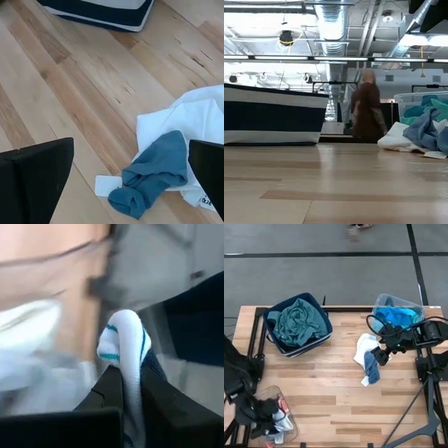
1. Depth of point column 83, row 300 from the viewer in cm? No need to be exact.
About 27 centimeters from the camera.
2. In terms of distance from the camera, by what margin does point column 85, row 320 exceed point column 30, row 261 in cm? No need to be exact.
The gap is 4 centimeters.
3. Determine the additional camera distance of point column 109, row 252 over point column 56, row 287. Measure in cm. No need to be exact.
Point column 109, row 252 is 6 centimeters farther back.
